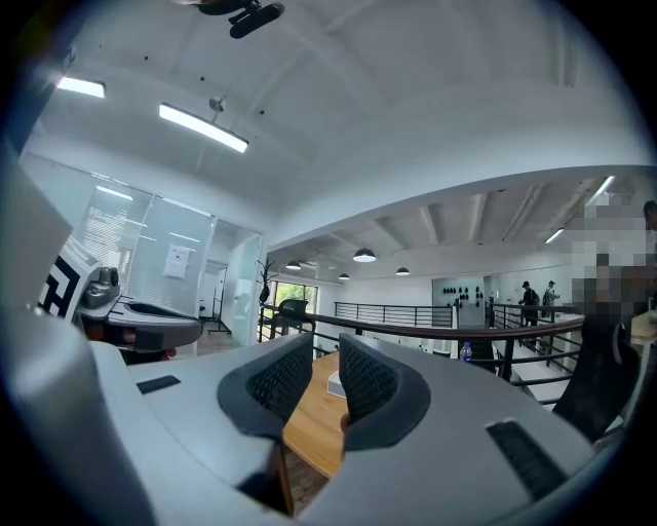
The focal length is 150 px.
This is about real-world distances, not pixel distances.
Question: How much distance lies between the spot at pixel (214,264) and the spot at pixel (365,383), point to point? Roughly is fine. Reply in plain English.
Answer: Around 5.7 metres, point to point.

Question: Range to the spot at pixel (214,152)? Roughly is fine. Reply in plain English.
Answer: About 2.0 metres.

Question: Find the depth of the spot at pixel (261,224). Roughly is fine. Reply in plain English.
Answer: Looks like 2.9 metres.

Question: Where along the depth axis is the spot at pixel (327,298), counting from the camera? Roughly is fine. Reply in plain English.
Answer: I'd say 7.2 metres.

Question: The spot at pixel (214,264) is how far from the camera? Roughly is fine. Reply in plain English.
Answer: 4.4 metres, roughly.

